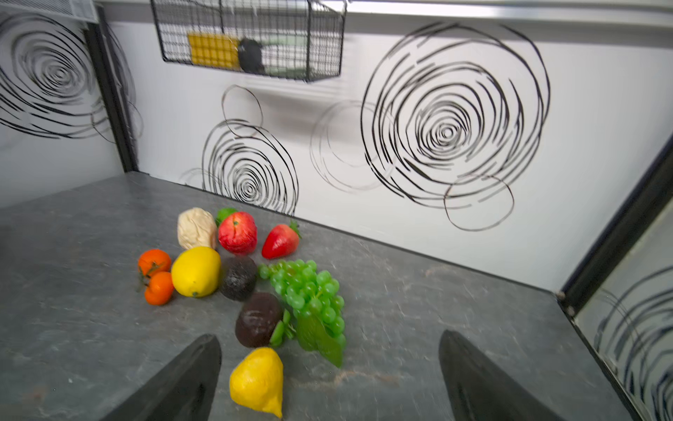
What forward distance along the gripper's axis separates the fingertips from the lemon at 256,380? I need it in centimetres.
About 7.3 centimetres, forward only.
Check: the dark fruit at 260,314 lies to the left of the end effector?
Yep.
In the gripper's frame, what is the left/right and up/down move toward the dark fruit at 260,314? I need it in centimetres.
Move 8.0 centimetres left and 15.1 centimetres down.
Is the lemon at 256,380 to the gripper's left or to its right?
Left, that's it.
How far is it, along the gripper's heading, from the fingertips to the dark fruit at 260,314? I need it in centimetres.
That'd be 14.2 centimetres.
